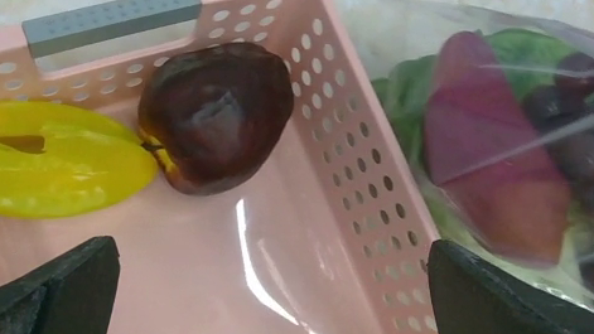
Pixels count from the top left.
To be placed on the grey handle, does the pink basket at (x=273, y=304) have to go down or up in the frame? up
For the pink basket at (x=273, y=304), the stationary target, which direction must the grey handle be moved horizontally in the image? right
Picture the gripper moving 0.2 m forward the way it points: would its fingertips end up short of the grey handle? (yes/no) no
